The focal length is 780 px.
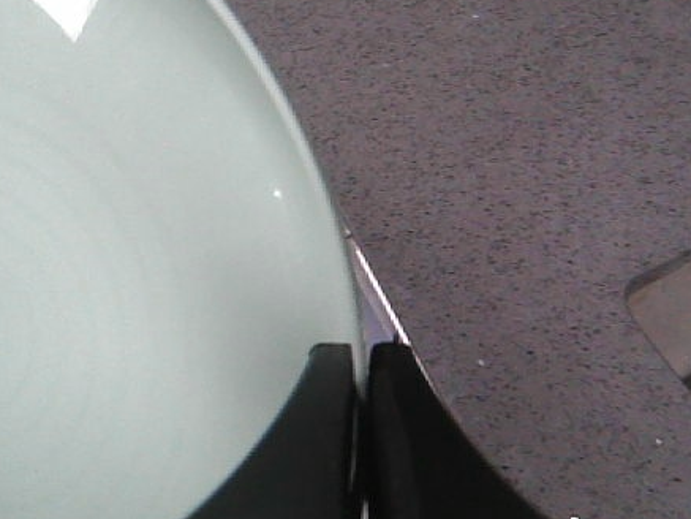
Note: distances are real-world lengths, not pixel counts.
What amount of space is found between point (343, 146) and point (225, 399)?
1.191 feet

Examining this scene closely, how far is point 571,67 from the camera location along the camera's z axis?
507 mm

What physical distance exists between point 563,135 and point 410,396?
407 millimetres

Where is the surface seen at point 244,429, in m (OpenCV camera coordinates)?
(-0.020, 0.034, 0.160)

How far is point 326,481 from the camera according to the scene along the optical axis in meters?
0.081

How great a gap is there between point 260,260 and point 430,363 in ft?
0.859

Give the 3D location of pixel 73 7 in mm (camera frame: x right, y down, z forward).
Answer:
(-56, -52, 160)

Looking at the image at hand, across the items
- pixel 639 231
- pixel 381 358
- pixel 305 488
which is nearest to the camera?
pixel 305 488

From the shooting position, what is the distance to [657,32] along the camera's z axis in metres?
0.511

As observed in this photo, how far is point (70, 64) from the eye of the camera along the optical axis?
16.3 centimetres

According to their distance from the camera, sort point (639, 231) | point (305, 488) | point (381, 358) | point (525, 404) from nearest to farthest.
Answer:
1. point (305, 488)
2. point (381, 358)
3. point (525, 404)
4. point (639, 231)

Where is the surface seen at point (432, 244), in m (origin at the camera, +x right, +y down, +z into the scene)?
(0.050, -0.009, 0.448)

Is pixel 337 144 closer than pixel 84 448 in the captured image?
No

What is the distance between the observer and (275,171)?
0.155 meters

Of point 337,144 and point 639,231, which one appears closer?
point 639,231

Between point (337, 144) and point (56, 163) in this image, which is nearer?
point (56, 163)

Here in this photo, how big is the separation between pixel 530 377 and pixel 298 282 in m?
0.260

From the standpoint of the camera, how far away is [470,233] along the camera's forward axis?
44.7 centimetres

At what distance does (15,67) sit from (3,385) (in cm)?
6.8

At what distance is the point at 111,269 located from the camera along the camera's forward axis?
165 millimetres

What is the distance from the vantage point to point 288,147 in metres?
0.150

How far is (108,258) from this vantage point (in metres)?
0.165

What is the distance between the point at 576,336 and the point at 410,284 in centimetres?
9.3
